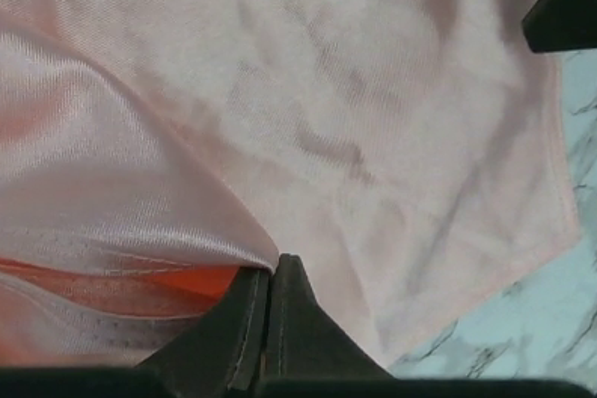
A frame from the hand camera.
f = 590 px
[request] my fingertips and the cloth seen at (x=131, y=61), less than 20 cm apart? Write 1 for yes and 0 for no.
[reply] 1
